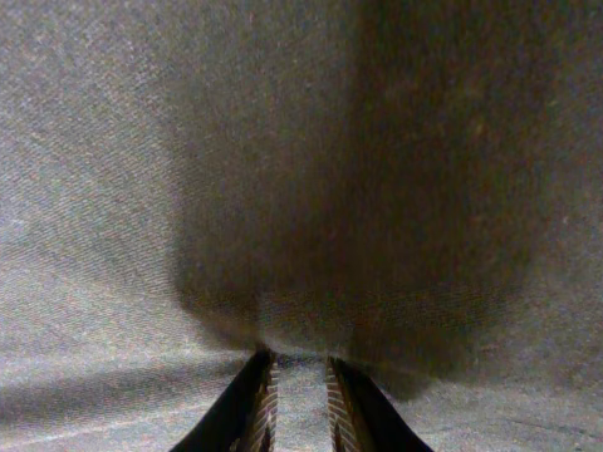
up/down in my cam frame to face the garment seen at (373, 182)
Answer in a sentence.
Move up in the image.

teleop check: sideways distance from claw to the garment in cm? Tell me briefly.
Approximately 1.2 centimeters right.

